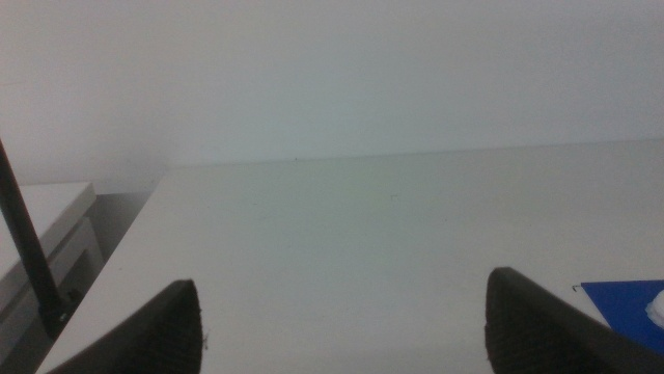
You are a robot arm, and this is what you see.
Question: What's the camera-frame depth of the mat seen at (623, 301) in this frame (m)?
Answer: 0.363 meters

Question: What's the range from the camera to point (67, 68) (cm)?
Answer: 59.7 centimeters

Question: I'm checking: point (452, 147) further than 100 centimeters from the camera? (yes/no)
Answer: No

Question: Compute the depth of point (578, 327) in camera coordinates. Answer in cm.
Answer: 8.6 centimeters

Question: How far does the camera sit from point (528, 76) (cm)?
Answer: 61.4 centimeters

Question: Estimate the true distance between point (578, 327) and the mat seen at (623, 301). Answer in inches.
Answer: 13.1 inches

